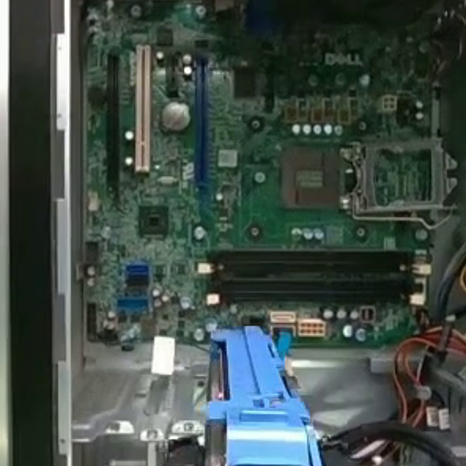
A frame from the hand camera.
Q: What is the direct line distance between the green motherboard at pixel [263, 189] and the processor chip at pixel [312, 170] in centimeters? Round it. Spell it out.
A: Four centimetres.
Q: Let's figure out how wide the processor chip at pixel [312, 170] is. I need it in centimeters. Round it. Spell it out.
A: Four centimetres.
